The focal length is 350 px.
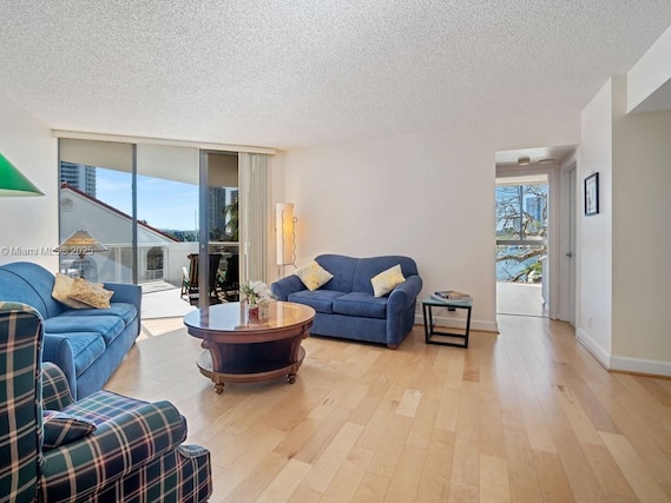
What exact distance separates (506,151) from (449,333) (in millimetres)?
2262

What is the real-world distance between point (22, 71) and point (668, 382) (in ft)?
19.0

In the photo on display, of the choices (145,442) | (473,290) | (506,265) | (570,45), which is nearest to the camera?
(145,442)

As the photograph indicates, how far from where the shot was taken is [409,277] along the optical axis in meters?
4.27

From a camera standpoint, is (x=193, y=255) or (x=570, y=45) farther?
(x=193, y=255)

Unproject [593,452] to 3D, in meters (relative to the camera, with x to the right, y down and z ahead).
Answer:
(1.37, 1.07, 1.90)

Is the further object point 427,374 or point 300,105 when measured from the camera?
point 300,105

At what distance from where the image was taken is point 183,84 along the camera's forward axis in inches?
121

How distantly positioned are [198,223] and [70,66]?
8.77 feet

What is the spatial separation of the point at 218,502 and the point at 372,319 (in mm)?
2430

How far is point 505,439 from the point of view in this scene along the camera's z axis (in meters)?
2.01

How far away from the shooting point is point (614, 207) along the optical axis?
122 inches

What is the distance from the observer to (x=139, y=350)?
11.6ft

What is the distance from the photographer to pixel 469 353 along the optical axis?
350 centimetres

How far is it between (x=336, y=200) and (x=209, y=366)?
124 inches

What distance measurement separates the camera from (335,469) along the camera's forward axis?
1.74 metres

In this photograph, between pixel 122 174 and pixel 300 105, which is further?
pixel 122 174

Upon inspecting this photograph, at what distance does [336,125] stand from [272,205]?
5.73 feet

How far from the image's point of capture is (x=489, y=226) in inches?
169

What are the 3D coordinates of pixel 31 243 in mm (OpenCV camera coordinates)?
(-3320, -91, 3632)

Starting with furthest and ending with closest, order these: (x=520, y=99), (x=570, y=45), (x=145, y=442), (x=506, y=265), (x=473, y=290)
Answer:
(x=506, y=265) > (x=473, y=290) > (x=520, y=99) > (x=570, y=45) > (x=145, y=442)

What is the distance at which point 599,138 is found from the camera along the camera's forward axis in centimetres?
338

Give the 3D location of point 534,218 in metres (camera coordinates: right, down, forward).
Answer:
(3.66, -0.61, 6.55)
